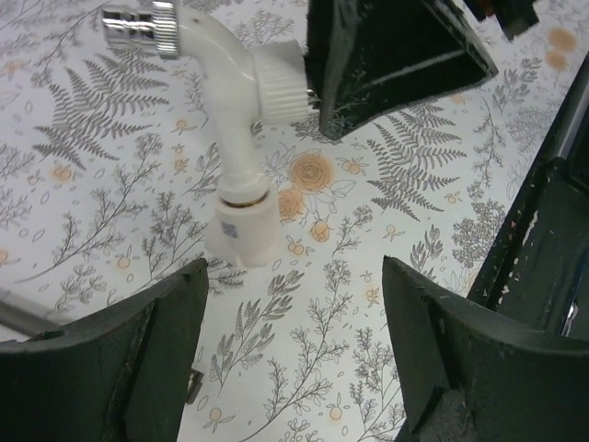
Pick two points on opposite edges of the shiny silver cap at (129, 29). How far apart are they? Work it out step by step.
True span ≈ 2.7 cm
Endpoints: (104, 29), (177, 29)
Apparent span = 177 - 104 = 73 px
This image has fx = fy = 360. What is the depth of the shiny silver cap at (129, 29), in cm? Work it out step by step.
Distance = focal length × true span / apparent span = 360 × 2.7 / 73 = 13.3 cm
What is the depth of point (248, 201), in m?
0.19
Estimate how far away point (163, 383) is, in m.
0.10
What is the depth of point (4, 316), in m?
0.24
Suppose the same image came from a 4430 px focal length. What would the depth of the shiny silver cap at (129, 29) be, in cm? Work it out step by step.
Distance = focal length × true span / apparent span = 4430 × 2.7 / 73 = 163.8 cm
